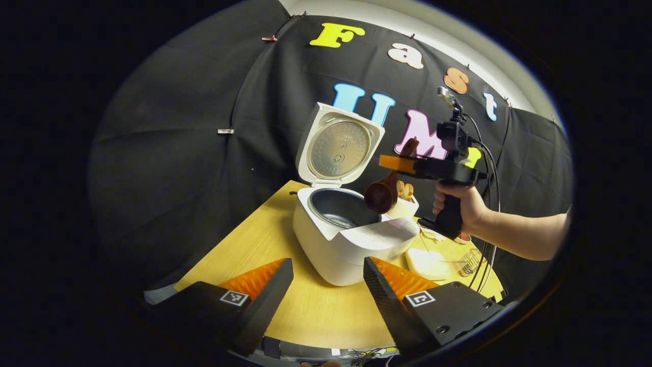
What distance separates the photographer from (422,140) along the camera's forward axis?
0.74 m

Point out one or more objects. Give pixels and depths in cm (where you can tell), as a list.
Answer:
- wooden spoon [381,195]
- rice cooker [351,239]: 24.1 cm

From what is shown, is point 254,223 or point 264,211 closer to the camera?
point 254,223

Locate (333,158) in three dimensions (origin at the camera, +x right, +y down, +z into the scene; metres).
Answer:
(0.020, -0.090, 0.453)

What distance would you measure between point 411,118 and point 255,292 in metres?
0.94

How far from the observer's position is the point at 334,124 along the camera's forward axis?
0.38 m

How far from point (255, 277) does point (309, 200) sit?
293 mm

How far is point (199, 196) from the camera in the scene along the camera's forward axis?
0.64 m

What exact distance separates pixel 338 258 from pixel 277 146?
2.380ft

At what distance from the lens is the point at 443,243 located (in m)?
0.60

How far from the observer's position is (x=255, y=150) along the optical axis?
0.80 m

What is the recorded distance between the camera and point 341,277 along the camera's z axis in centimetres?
27.4

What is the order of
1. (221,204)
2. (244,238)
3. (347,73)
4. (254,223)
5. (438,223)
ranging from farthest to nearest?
(221,204) > (347,73) > (254,223) > (244,238) > (438,223)

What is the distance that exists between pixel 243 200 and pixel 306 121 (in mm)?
628

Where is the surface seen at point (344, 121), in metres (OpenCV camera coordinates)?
(0.044, -0.189, 0.381)

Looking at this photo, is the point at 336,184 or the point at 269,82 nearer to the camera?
the point at 336,184

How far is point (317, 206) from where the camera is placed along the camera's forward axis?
463 millimetres

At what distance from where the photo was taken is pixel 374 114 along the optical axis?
73.0 cm
